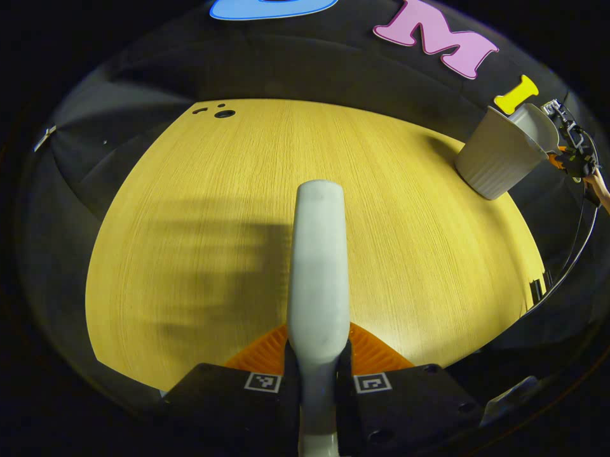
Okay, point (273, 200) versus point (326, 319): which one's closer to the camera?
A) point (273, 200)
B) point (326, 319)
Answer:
B
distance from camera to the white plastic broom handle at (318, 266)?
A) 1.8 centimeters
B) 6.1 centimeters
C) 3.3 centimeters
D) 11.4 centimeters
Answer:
D
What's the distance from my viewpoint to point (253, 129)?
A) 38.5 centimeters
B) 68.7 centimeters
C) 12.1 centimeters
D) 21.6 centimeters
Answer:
A
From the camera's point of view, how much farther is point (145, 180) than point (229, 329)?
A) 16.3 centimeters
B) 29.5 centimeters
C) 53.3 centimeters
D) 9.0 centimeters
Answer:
D
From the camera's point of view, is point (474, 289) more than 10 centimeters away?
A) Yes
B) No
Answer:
A
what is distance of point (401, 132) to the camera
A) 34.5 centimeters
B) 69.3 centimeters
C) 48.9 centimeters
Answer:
C
